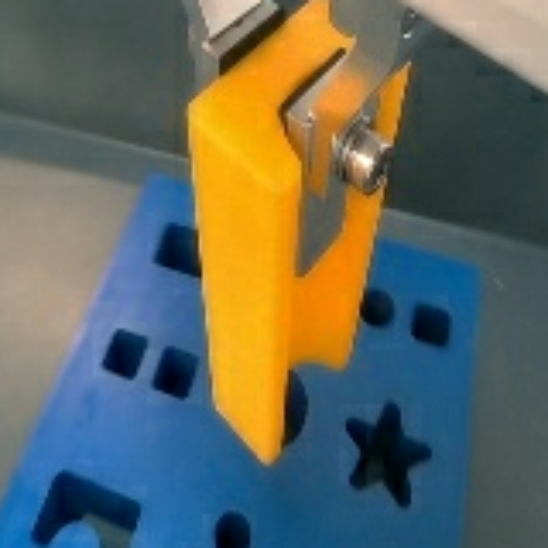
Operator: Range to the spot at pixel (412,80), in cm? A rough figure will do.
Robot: Around 39 centimeters.
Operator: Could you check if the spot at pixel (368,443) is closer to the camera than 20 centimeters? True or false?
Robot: False.
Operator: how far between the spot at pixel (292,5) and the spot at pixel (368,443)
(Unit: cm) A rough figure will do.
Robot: Around 23 centimeters.
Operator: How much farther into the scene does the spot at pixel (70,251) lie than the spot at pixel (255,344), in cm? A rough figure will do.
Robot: Around 26 centimeters.
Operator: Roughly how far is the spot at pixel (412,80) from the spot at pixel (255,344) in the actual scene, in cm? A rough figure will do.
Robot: Around 28 centimeters.
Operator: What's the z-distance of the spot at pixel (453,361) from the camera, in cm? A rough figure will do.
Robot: Around 31 centimeters.
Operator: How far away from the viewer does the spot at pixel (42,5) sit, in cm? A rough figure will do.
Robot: Around 42 centimeters.
